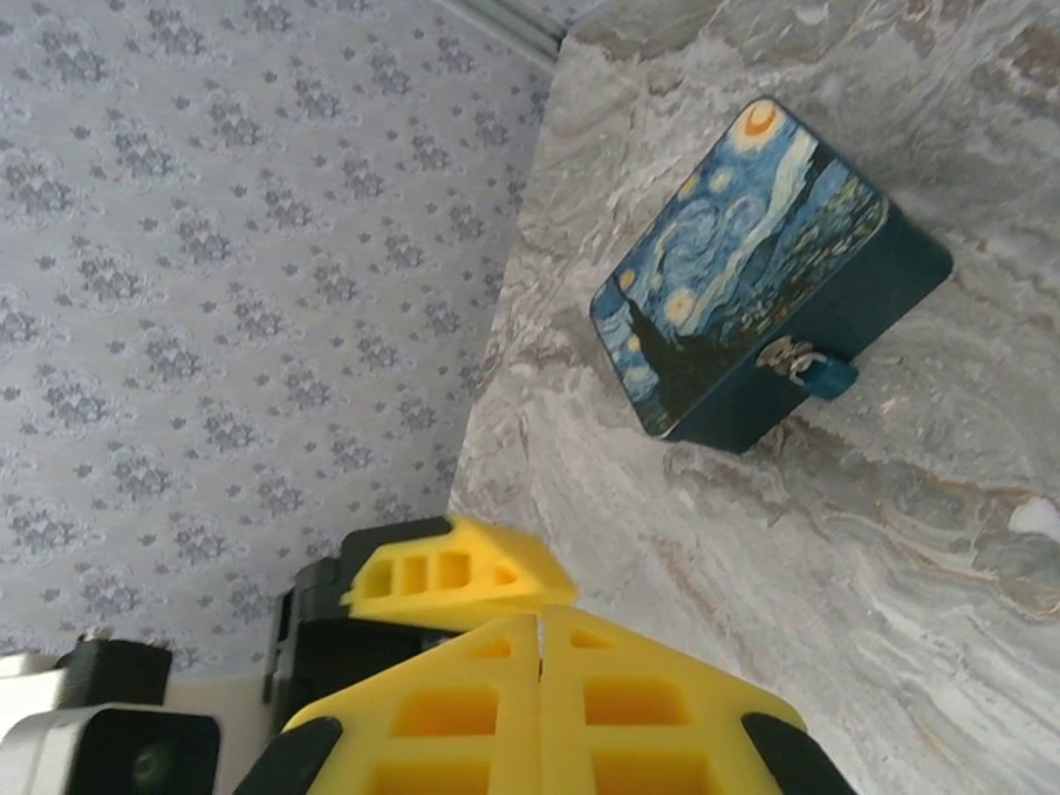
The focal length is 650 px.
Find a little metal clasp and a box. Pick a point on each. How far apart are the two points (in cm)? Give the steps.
Little metal clasp: pixel (792, 353), depth ≈ 34.3 cm
Box: pixel (754, 249), depth ≈ 34.7 cm
Offset across the image ≈ 5.9 cm
Depth offset = 34.7 - 34.3 = 0.4 cm
Straight-line distance = √(offset across the image² + depth offset²) = √(5.9² + 0.4²) = 5.9 cm
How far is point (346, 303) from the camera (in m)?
0.698
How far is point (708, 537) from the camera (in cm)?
42.4
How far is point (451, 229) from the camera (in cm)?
75.4
